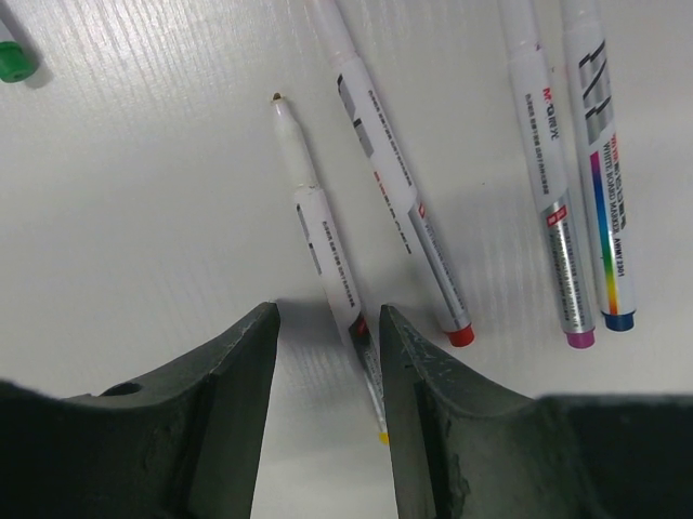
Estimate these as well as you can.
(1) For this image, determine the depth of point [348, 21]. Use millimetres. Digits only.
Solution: 122
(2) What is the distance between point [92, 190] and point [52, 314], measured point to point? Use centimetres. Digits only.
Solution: 5.0
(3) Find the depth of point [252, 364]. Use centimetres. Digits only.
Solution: 10.7
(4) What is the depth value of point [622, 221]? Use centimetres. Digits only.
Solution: 13.4
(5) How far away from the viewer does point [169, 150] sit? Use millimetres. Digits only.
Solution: 134
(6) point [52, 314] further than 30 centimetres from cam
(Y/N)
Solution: N.
